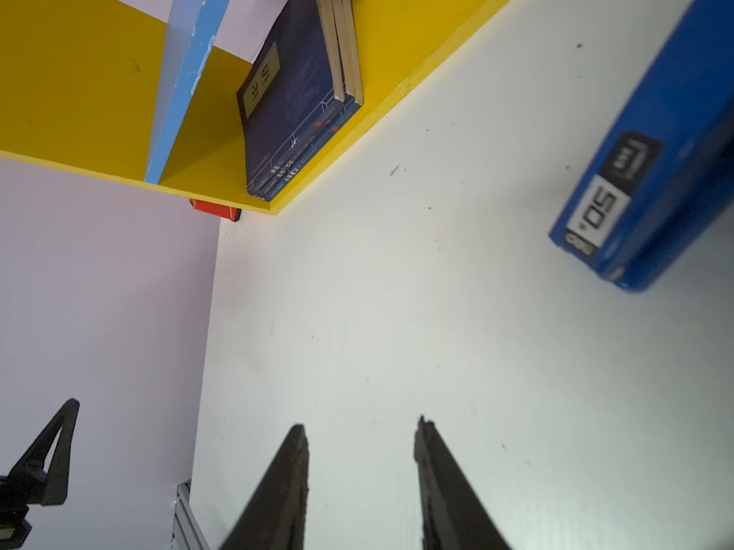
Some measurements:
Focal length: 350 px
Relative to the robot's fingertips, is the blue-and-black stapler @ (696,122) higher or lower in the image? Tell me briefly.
In the image, the blue-and-black stapler @ (696,122) appears higher than the robot's fingertips.

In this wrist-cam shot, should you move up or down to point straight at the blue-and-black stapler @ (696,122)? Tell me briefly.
Head up to aim at the blue-and-black stapler @ (696,122).

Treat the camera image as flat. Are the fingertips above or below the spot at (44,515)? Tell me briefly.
In the camera image, the fingertips are above the spot at (44,515).

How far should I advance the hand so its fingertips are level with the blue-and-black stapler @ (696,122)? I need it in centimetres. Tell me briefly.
About 3.8 cm along the axis.

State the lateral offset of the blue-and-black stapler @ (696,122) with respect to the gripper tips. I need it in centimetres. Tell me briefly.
Looks like 9.3 cm to the right.

